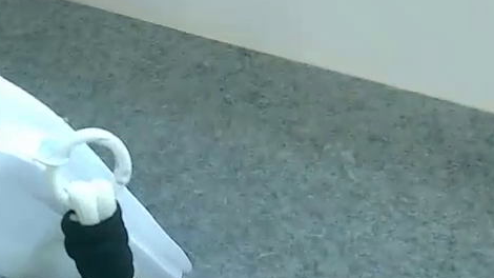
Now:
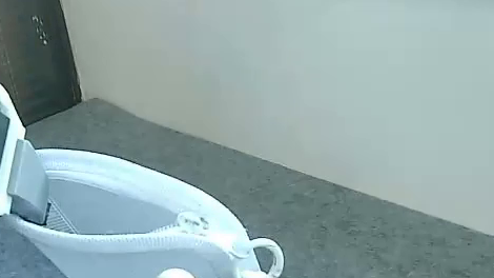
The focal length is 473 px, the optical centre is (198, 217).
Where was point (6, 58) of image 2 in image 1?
out of view
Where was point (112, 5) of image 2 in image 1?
out of view
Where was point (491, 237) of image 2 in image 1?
[411, 93]
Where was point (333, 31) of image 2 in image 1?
out of view
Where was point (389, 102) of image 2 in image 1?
out of view
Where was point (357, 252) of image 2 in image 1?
[268, 128]
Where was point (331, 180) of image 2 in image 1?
[236, 43]
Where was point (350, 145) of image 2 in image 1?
out of view
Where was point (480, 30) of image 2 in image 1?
out of view
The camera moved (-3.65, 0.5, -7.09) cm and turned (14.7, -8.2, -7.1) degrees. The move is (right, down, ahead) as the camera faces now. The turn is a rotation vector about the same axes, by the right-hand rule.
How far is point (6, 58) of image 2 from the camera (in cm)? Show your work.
Match in image 1: out of view, so can't triangulate
Estimated depth ≈ 69.1 cm
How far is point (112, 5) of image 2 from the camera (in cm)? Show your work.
Match in image 1: out of view, so can't triangulate
Estimated depth ≈ 64.1 cm
